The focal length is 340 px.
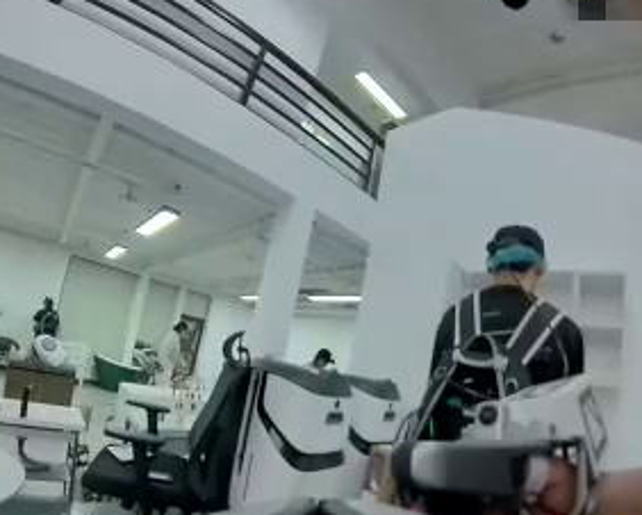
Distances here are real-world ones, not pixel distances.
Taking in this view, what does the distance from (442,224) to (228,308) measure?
5466 millimetres

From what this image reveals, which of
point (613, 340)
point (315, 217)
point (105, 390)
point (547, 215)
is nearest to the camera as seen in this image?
point (613, 340)

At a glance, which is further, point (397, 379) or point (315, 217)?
point (315, 217)

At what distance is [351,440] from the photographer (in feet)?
6.159

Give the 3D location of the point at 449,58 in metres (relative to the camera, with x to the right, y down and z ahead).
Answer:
(1.953, -3.136, 5.000)

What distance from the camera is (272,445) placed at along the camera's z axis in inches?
58.80

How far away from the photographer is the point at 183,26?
2.434 meters

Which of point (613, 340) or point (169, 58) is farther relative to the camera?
point (169, 58)

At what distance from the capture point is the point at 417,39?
4.605 m

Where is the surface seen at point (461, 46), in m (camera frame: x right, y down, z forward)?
(2.060, -3.222, 4.777)

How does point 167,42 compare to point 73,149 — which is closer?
point 167,42

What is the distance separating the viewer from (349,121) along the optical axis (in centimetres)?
412.5

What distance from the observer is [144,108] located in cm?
202.6

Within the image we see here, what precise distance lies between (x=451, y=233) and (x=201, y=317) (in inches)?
224.15

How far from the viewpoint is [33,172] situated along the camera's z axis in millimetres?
3408

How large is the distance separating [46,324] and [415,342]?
20.595 feet

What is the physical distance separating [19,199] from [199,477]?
5297 mm

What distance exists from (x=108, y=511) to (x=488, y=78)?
6979 millimetres

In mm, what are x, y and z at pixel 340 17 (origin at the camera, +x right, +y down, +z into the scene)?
(238, -2905, 3878)

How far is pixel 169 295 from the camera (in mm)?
6816

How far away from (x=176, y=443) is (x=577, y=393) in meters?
2.345

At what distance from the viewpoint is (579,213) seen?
85.63 inches

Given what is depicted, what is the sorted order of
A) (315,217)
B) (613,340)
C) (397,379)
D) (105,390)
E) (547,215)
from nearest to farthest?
1. (613,340)
2. (547,215)
3. (397,379)
4. (315,217)
5. (105,390)
